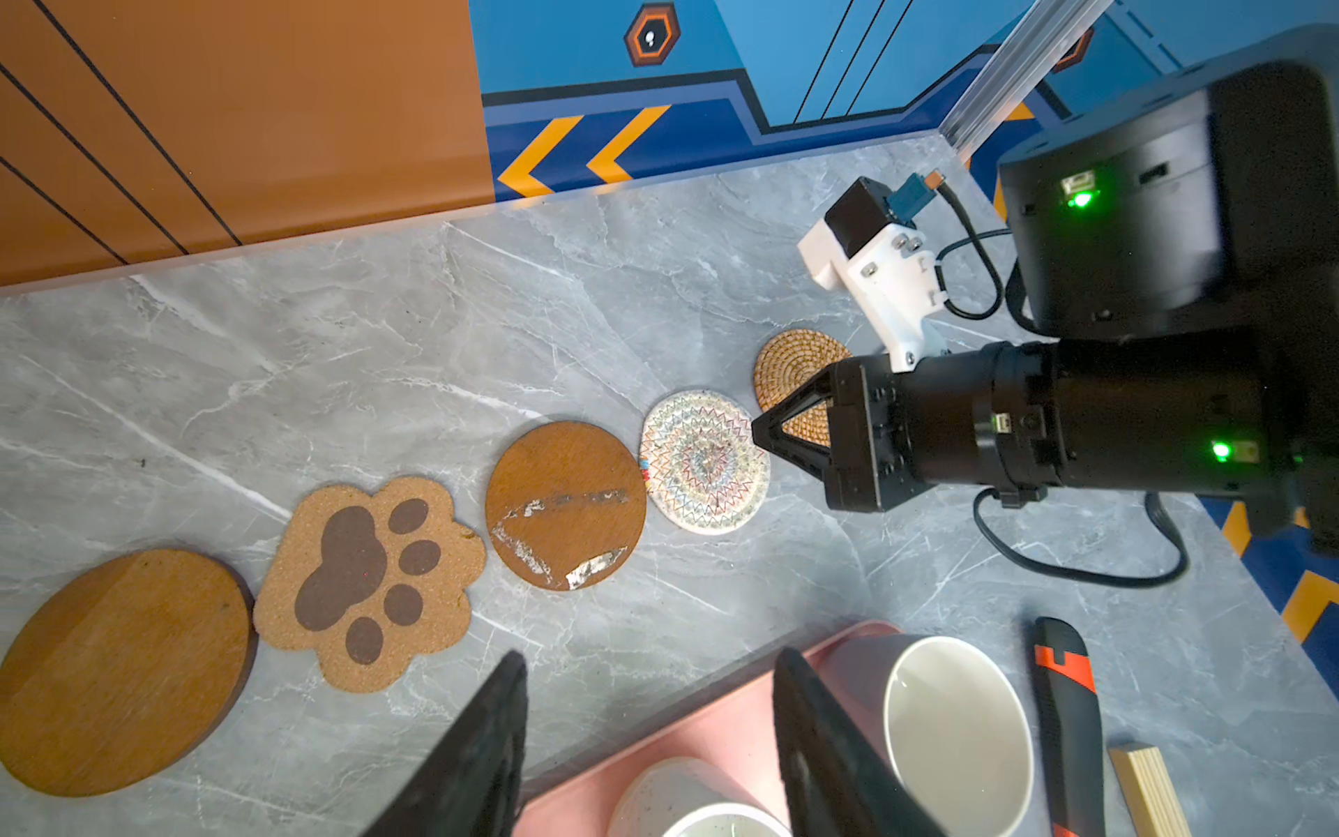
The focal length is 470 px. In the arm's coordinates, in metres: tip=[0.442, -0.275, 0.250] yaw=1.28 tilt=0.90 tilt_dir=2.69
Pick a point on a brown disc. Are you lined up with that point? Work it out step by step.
Brown disc: pixel (123, 667)
Spot straight below the gripper: (575, 651)
Offset right in the image ~ -0.238 m
Offset up in the image ~ -0.004 m
Image right, in the arm's axes = (cos(yaw), sin(yaw)) = (cos(1.28), sin(1.28)) = (0.287, 0.958)
Image up, in the arm's axes = (-sin(yaw), cos(yaw)) = (-0.958, 0.287)
Move = offset right * image right + offset up * image up = -0.238 * (0.287, 0.958) + (-0.004) * (-0.958, 0.287) = (-0.064, -0.229) m
Goal = tip + move = (0.442, -0.275) + (-0.064, -0.229) = (0.378, -0.504) m
Length of the move = sqrt((-0.064)**2 + (-0.229)**2) = 0.238 m
Lined up (within 0.02 m)? 0.238 >= 0.02, so no
